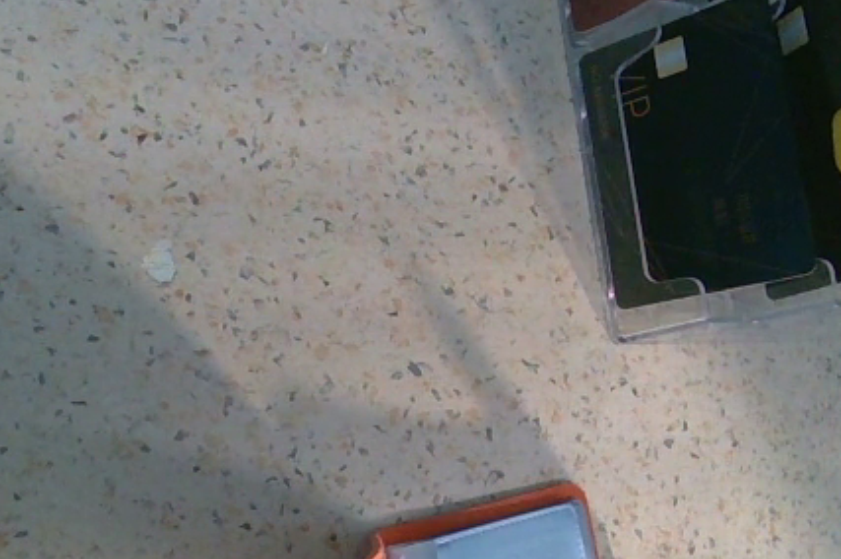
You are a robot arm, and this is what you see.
Q1. From the image, estimate how long the black card at pixel (719, 191) really is.
Options: 4.1 cm | 8.2 cm
A1. 8.2 cm

